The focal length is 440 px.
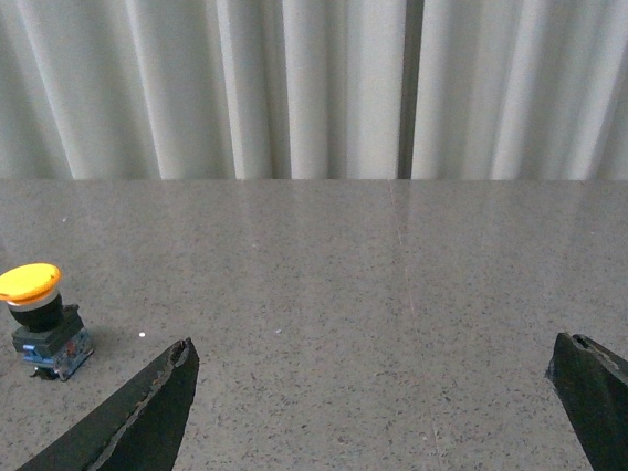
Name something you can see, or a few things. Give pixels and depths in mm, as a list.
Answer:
- yellow button (41, 320): 289 mm

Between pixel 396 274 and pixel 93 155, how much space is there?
490mm

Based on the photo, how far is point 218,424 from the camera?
0.271 metres

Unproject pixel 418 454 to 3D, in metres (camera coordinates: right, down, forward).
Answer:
(0.060, 0.127, 0.247)

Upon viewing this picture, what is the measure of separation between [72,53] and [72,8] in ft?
0.175

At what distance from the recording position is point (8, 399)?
29.3 centimetres

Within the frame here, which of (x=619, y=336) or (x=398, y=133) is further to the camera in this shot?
(x=398, y=133)

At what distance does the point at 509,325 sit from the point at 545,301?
54 mm

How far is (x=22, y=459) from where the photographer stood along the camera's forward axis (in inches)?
10.02

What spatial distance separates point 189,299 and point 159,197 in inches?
9.72

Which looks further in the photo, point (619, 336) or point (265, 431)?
point (619, 336)

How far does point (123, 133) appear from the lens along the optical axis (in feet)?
2.159

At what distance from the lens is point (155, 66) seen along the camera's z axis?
1.912 ft

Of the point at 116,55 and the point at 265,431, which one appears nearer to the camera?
the point at 265,431

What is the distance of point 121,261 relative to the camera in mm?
449

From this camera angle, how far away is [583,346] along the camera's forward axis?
8.8 centimetres

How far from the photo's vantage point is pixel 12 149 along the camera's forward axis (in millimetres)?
660

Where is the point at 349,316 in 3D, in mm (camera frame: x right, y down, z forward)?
(30, 67, 360)
